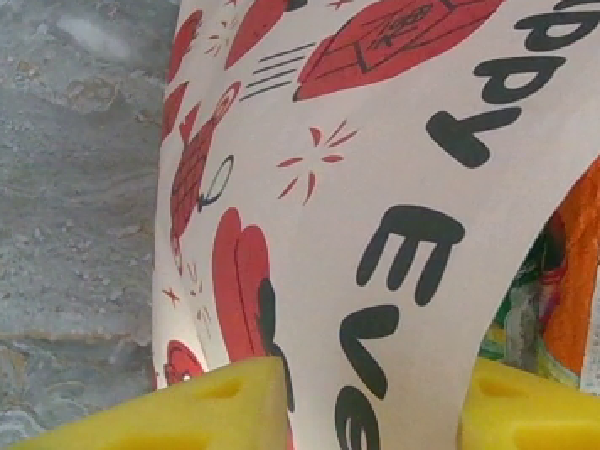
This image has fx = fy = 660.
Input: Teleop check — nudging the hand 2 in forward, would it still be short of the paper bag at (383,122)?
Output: nope
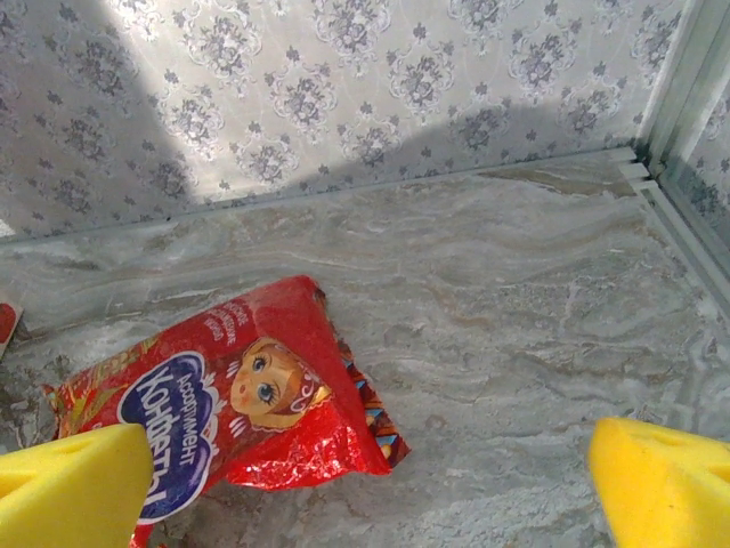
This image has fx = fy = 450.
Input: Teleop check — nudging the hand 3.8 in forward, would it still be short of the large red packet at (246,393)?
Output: yep
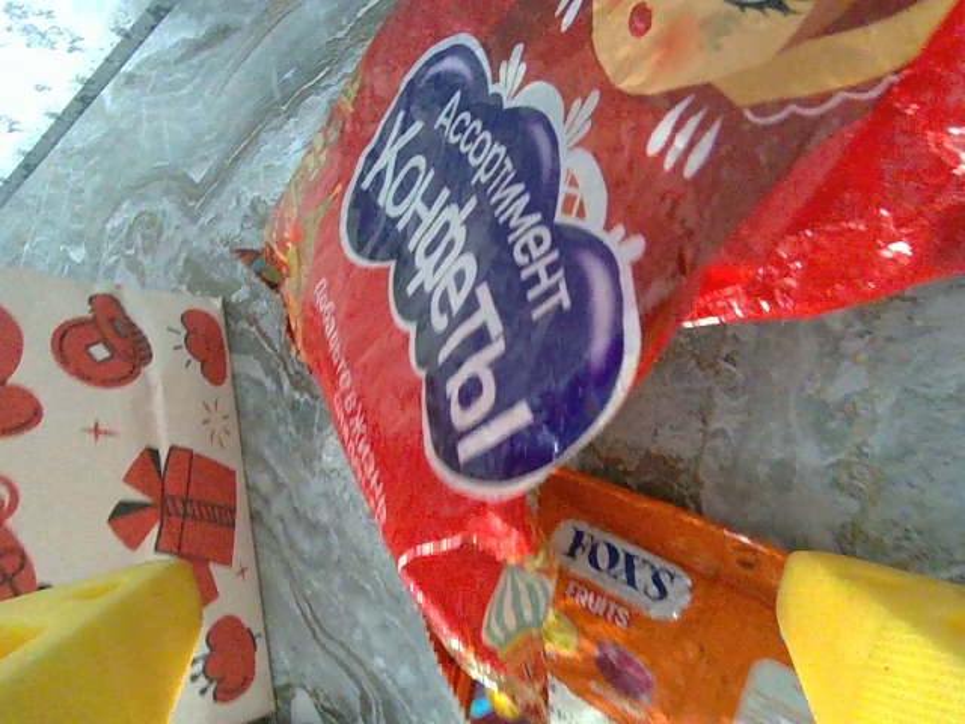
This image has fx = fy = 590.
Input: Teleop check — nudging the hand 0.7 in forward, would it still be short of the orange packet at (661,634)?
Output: yep
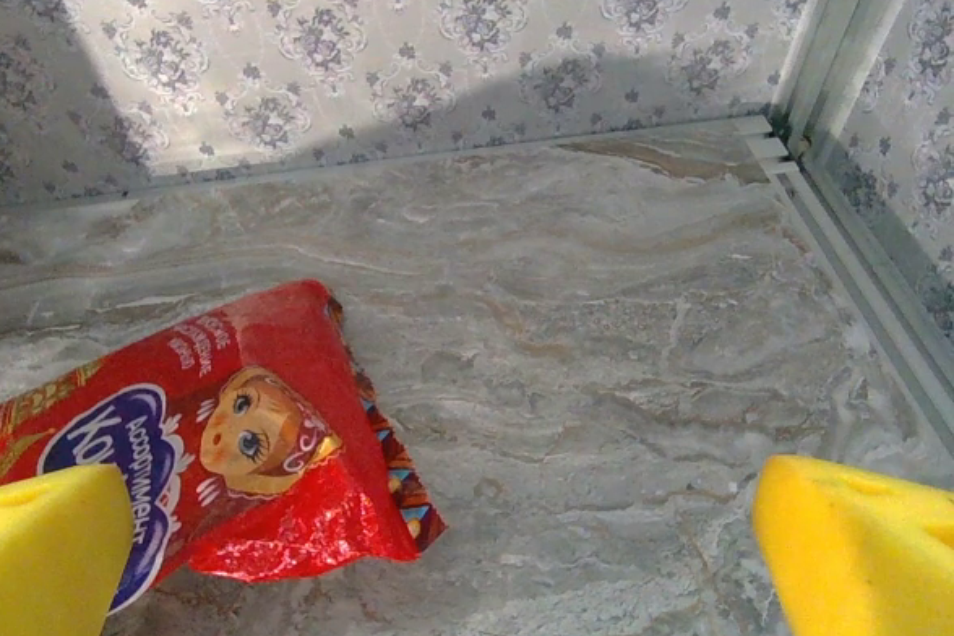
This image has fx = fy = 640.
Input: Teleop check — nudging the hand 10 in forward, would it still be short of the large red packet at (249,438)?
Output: nope
